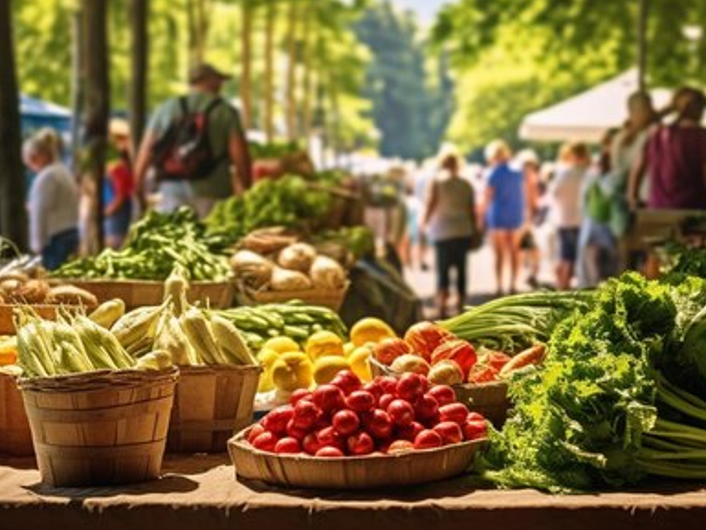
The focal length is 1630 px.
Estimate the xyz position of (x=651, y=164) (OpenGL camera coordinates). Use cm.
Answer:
(306, 103, -1655)

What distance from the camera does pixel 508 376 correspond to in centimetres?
682

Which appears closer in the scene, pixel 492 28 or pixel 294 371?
pixel 294 371

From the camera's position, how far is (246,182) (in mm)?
15220

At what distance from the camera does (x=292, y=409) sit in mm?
6013

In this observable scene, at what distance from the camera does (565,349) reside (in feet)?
19.9

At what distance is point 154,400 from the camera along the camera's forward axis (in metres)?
6.09

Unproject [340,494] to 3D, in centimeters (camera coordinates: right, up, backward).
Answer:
(-4, -80, -568)

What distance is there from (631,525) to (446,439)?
82 centimetres

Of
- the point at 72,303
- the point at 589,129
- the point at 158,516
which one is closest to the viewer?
the point at 158,516

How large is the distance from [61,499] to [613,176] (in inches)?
507

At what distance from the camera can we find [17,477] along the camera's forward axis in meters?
6.27

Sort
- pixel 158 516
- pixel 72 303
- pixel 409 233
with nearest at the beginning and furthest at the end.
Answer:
pixel 158 516 < pixel 72 303 < pixel 409 233

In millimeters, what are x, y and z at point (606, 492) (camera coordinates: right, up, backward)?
(873, -784, -5602)

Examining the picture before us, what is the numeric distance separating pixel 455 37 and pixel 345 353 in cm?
2457

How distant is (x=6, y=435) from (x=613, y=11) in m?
23.5

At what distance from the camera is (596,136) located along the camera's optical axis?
2853 cm

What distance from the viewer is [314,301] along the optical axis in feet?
34.8

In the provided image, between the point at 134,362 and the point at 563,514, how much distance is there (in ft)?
6.19

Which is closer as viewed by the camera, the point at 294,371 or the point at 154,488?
the point at 154,488

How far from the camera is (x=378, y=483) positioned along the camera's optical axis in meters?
5.70

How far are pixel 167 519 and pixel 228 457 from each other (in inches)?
42.1
